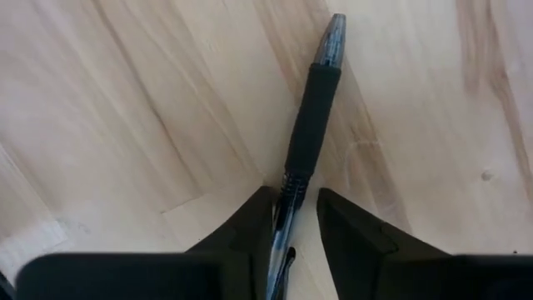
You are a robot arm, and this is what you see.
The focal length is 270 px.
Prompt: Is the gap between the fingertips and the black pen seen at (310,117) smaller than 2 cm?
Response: No.

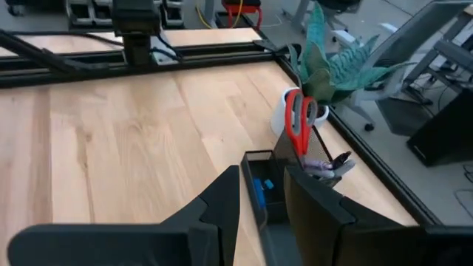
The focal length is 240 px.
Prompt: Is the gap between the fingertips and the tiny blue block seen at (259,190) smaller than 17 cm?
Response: No.

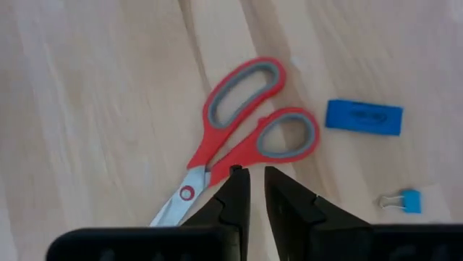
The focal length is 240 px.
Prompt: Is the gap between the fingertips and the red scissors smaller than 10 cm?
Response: Yes.

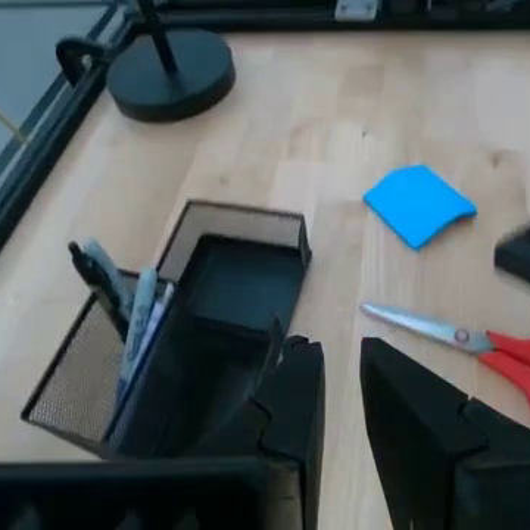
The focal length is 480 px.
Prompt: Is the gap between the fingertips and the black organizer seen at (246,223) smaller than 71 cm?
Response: Yes.

